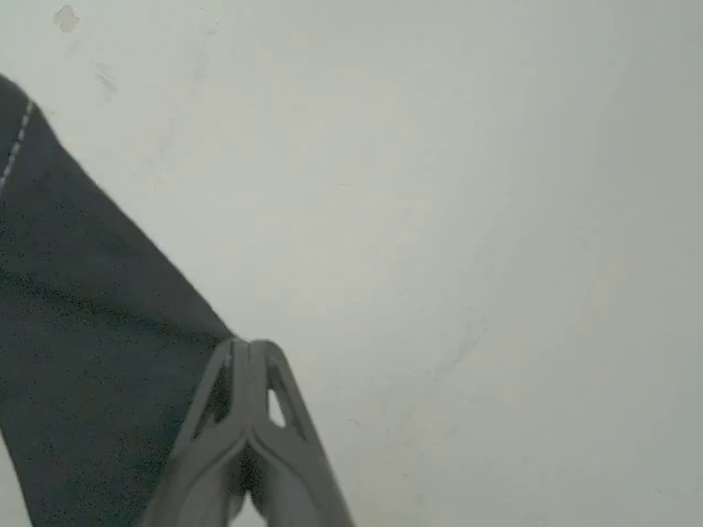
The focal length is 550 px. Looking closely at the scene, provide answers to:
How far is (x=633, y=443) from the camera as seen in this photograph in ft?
1.27

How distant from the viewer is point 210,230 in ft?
1.21

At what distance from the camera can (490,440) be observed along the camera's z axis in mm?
391

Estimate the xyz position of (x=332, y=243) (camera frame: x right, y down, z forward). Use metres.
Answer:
(-0.014, -0.013, 0.374)

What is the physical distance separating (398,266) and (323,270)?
0.162 ft

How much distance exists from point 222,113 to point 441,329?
0.20m

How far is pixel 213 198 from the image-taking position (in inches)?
14.50

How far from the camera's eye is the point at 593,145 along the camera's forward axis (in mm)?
361

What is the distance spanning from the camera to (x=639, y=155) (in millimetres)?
361

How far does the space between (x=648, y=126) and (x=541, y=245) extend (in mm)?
90

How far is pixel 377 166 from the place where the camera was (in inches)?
14.39

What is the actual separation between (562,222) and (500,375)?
105mm

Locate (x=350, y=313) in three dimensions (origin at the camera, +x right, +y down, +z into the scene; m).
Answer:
(-0.002, 0.034, 0.375)

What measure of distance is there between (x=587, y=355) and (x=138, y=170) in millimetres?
322

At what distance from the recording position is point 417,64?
14.03 inches

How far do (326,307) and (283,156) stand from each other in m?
0.11

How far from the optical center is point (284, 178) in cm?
36.8

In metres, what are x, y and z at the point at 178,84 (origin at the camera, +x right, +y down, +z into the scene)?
(-0.116, -0.120, 0.355)
